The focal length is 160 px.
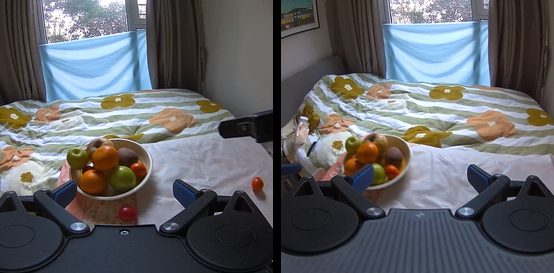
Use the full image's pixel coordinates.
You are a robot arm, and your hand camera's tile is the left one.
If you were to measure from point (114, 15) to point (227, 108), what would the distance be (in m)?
1.39

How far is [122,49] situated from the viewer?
142.3 centimetres

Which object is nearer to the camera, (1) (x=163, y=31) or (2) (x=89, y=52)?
(1) (x=163, y=31)

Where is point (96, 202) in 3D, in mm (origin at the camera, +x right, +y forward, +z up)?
(-85, 309, -142)

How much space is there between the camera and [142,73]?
1607 millimetres

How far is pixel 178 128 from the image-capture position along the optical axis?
34.58 inches

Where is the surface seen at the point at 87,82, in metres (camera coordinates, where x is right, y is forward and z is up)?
(-0.509, 1.521, 0.570)

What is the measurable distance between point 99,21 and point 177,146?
149.9 cm

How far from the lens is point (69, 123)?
98.7cm

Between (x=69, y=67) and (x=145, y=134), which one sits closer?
(x=145, y=134)

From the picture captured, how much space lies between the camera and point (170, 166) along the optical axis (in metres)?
0.39

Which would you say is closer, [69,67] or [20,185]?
[20,185]

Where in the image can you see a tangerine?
(257, 184)

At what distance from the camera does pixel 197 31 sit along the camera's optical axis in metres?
1.21

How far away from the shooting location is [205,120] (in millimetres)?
936

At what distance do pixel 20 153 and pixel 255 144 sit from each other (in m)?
1.16

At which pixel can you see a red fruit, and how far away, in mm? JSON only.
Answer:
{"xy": [127, 213], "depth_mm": 267}

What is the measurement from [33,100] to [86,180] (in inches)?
57.59

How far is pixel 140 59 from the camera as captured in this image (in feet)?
4.96

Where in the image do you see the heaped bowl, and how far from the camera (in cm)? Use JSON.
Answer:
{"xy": [148, 166], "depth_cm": 35.5}
